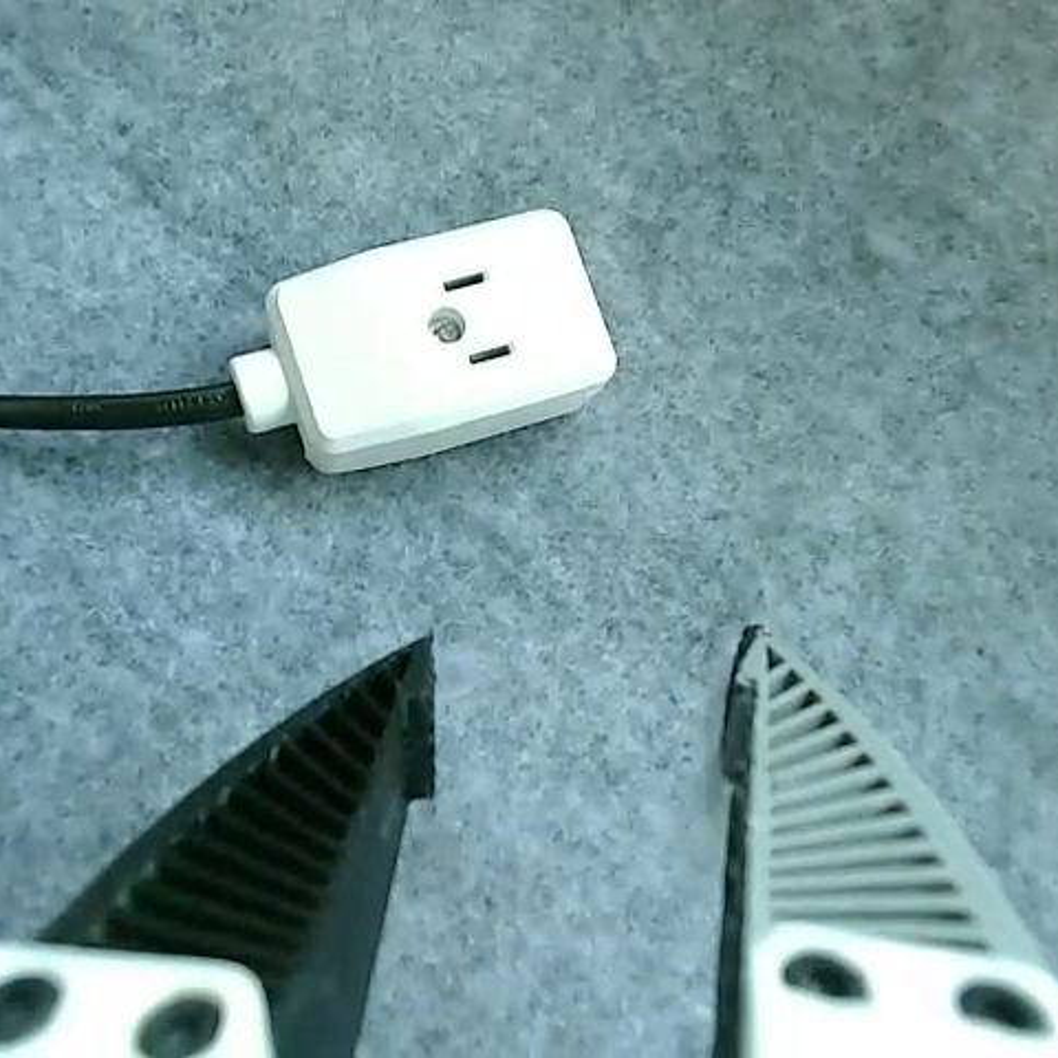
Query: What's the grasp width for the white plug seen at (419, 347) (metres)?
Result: About 0.032 m.
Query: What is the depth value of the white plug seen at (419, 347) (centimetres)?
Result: About 15.0 cm.
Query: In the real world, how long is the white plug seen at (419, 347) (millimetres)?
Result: About 57 mm.
